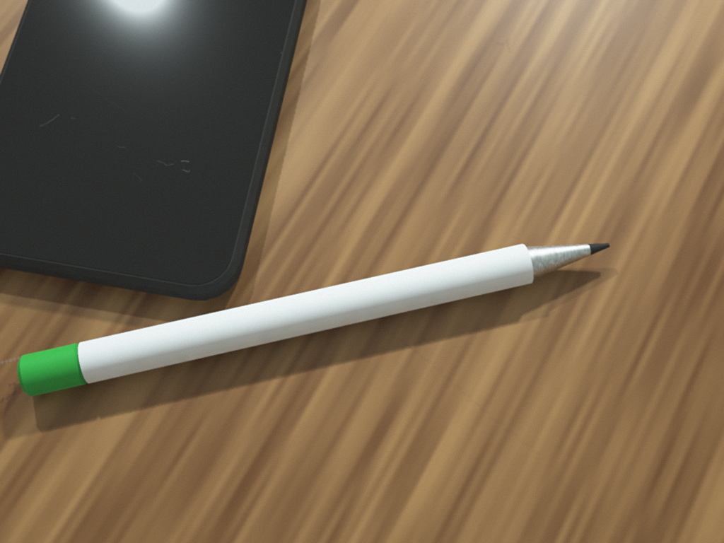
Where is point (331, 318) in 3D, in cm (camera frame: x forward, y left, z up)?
(21.6, 0.7, -1.1)

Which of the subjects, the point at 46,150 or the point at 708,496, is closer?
the point at 708,496

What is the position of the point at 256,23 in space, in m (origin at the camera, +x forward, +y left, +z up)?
(0.246, 0.029, 0.068)

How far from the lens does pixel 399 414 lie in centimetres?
21.6

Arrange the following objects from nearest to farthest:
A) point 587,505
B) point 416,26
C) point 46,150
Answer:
point 587,505
point 46,150
point 416,26

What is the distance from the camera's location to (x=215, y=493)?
210 mm

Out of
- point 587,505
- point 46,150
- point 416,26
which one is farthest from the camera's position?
point 416,26

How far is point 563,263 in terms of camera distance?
223mm

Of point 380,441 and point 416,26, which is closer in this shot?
point 380,441

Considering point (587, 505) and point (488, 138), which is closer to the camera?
point (587, 505)

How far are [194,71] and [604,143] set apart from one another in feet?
0.367

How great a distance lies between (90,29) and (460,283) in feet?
0.405

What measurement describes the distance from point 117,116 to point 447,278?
97 millimetres

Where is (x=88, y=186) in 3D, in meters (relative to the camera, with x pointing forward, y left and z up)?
(0.229, 0.070, 0.022)

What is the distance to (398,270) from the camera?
0.229 metres

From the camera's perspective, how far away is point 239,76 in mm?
240

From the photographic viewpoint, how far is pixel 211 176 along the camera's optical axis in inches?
9.04

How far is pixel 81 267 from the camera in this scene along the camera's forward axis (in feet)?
0.725

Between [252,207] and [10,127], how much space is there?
6.8 centimetres

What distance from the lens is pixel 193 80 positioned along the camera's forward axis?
24.0 cm

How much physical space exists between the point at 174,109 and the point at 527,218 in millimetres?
97

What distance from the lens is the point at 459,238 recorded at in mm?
232

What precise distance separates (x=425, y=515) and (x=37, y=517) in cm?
9.0
